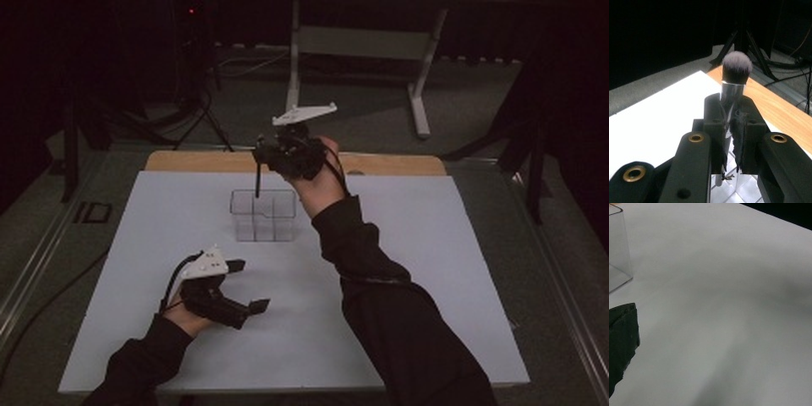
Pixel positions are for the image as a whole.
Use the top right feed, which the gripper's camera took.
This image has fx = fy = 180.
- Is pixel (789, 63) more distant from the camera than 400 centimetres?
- Nope
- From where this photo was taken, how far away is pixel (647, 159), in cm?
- Its depth is about 34.2 centimetres.
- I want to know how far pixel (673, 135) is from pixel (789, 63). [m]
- Estimated: 1.375 metres.
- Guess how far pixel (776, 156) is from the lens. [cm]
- 6.0 centimetres from the camera.
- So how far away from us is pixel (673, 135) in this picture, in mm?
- Pixel (673, 135) sits about 375 millimetres away.
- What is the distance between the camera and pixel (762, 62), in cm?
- I'd estimate 137.7 centimetres.
